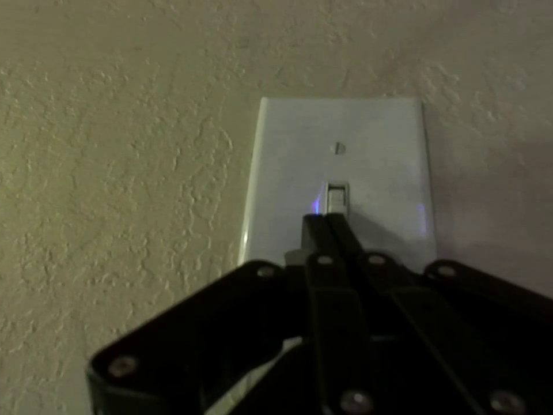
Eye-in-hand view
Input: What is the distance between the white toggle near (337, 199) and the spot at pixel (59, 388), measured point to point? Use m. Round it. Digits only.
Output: 0.14
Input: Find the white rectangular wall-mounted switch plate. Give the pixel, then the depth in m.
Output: (342, 166), 0.20m
